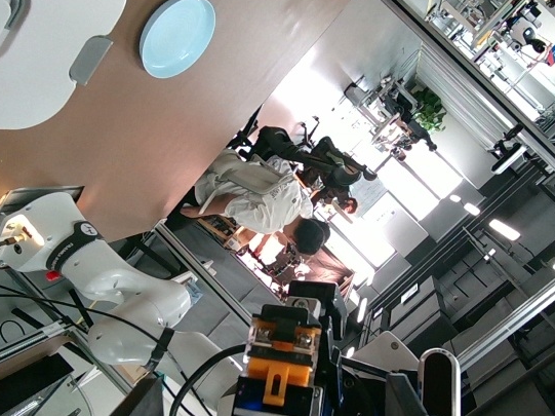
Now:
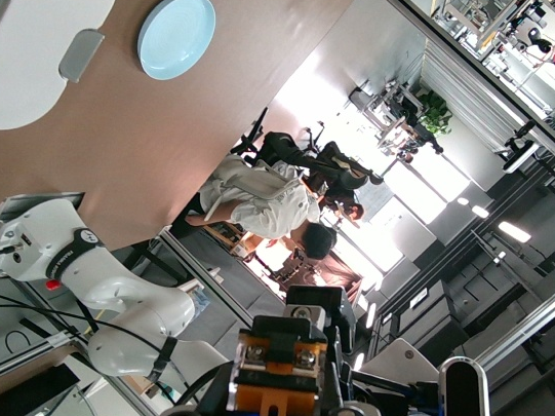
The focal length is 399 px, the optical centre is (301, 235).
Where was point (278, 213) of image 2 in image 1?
[272, 208]
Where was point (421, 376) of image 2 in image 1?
[403, 365]
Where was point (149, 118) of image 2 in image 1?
[148, 114]
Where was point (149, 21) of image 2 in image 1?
[151, 22]
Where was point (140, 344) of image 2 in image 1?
[138, 334]
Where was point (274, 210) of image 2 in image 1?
[268, 205]
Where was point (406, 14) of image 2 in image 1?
[401, 17]
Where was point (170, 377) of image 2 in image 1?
[167, 366]
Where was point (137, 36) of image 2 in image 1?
[140, 37]
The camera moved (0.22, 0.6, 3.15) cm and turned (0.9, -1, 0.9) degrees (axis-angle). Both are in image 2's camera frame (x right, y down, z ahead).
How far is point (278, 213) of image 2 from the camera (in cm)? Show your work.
Same point in image 1: (272, 208)
Lens distortion: small
Corrected for the turn = (272, 208) rotated by (-0.9, 1, -0.9) degrees = (279, 215)
Parallax in y = 215 - 213 = 2 px, too small to triangulate
Depth by eye ≈ 211.9 cm
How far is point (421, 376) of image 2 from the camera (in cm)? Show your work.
Same point in image 1: (403, 365)
Lens distortion: small
Corrected for the turn = (403, 365) rotated by (-0.9, 1, -0.9) degrees = (413, 371)
Parallax in x = 413 - 421 = -8 px, too small to triangulate
Depth by eye ≈ 31.9 cm
